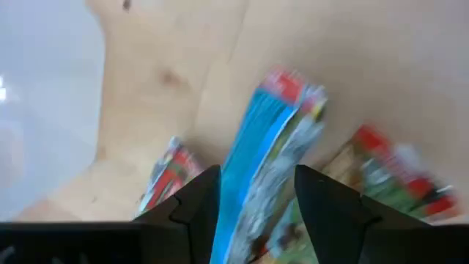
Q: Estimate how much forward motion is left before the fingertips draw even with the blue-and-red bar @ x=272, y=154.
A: 1.0 cm
